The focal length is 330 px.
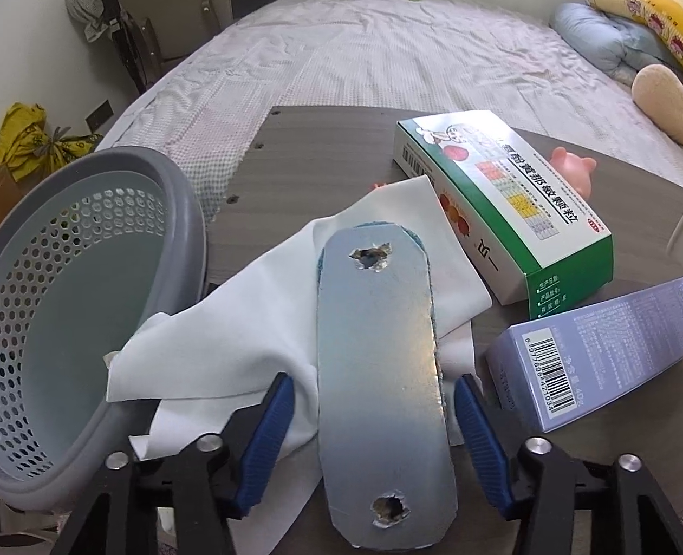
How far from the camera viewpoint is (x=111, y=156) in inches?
8.06

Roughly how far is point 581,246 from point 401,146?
4.77 inches

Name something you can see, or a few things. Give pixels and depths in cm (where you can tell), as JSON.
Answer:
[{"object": "basket", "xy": [50, 312]}, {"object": "flat insole", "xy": [381, 366], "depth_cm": 11.6}, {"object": "bench", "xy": [288, 149], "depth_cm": 22.4}]

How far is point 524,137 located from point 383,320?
0.221 metres

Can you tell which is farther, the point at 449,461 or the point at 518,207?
the point at 518,207

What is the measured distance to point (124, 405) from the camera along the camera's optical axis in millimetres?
109

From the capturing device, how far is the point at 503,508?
0.056 meters

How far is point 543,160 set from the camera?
0.562 feet

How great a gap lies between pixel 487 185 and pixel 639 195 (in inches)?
7.68

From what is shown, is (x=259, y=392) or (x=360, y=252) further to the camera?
(x=360, y=252)

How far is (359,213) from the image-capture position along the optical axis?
15.6 centimetres

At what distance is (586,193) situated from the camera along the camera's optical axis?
170mm

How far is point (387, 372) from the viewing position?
0.114 meters

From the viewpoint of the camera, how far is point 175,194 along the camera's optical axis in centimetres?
17.0

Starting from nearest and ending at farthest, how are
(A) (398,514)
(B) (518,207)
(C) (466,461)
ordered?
(A) (398,514) < (C) (466,461) < (B) (518,207)

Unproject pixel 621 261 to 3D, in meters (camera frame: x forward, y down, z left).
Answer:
(0.164, -0.014, -0.186)

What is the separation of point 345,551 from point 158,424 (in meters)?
0.089

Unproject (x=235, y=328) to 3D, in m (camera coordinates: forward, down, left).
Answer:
(0.121, 0.019, 0.040)
